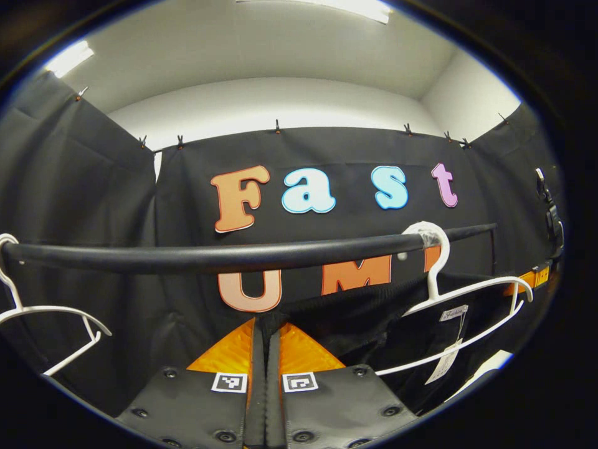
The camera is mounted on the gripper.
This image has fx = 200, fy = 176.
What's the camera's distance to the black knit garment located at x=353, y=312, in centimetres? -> 14.9 cm
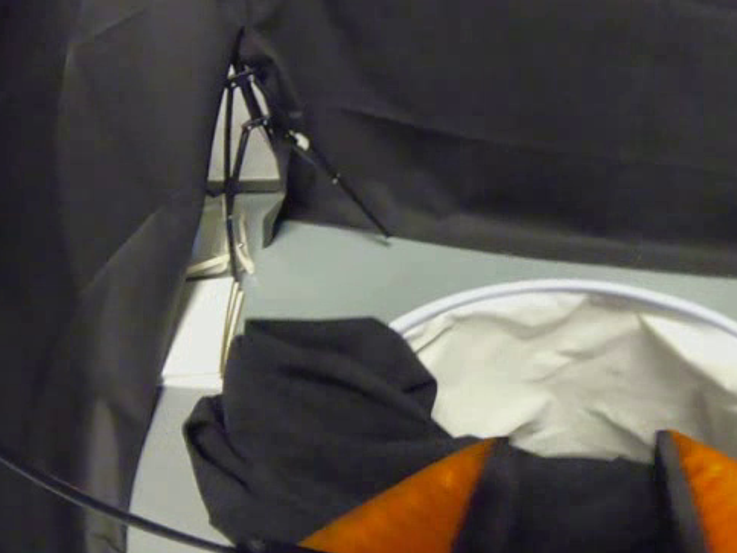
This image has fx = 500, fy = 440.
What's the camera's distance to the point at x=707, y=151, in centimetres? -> 68.9 cm
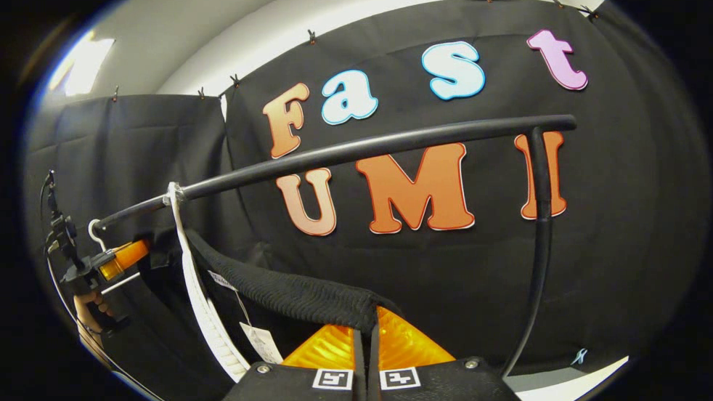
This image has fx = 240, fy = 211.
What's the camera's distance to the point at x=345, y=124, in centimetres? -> 84.4 cm
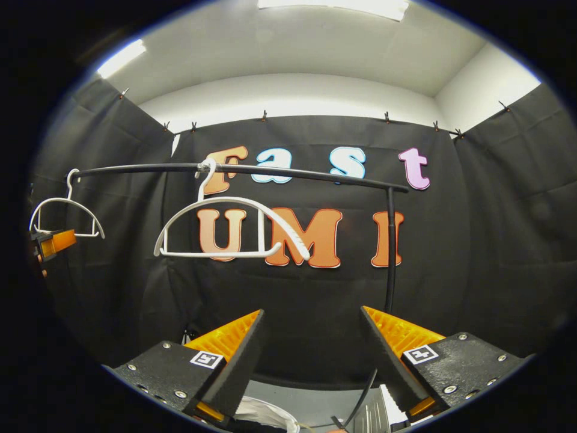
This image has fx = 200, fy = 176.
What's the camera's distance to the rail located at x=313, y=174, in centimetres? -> 37.9 cm
